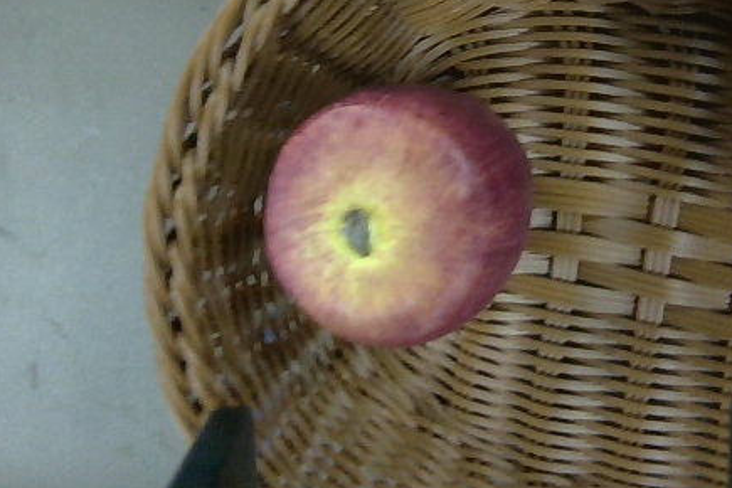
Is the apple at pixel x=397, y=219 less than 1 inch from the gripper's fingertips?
No.
